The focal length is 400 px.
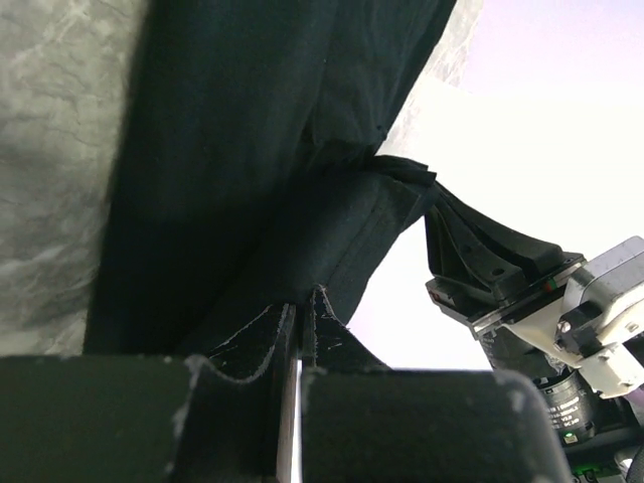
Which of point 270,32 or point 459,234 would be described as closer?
point 270,32

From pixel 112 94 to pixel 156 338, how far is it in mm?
110

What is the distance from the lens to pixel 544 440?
30mm

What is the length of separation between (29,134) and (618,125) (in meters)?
0.66

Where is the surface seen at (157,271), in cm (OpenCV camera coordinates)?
(-6.4, 1.1, 15.3)

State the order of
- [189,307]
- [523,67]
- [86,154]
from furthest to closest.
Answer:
[523,67], [189,307], [86,154]

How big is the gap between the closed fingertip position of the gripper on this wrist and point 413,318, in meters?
0.53

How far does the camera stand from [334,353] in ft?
0.27

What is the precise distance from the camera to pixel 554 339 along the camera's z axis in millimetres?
194

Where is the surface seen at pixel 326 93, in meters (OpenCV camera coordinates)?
(0.003, -0.073, 0.189)

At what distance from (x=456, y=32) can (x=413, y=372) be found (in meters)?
0.49

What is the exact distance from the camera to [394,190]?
26.6cm

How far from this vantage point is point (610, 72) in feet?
1.51

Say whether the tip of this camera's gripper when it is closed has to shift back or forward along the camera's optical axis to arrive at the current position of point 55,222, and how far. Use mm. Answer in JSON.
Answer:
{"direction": "back", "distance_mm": 38}

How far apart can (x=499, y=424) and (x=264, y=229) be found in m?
0.18

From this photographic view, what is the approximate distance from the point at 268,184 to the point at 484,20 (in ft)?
1.55

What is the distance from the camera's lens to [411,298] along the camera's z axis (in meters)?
0.65

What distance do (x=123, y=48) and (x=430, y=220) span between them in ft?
0.83

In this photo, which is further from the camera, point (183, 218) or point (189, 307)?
point (189, 307)

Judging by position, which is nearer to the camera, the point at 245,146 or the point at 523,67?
the point at 245,146

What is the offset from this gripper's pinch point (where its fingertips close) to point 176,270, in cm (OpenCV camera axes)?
(-5.3, -0.7, 1.3)

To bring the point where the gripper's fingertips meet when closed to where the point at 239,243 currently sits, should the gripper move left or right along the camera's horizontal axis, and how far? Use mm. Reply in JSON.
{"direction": "left", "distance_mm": 33}

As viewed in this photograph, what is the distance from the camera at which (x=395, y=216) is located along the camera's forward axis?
26.9 cm

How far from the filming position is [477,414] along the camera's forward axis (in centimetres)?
3.1

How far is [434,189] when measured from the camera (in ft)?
0.96

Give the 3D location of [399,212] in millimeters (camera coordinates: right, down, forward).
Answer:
(54, -21, 270)

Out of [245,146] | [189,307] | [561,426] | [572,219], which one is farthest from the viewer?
[572,219]
